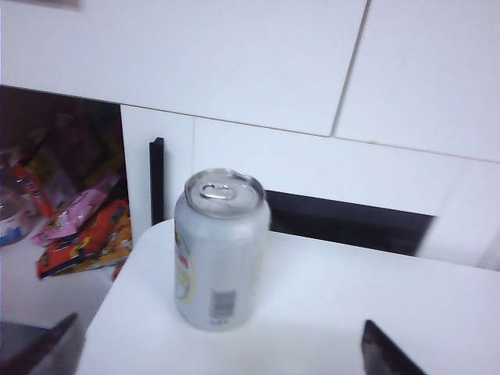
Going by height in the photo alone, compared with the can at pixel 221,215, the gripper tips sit lower.
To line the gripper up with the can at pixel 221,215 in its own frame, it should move 0.013 meters to the left and 0.045 meters down.
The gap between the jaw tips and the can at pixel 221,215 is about 0.120 meters.
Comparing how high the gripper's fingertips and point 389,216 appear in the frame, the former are lower.
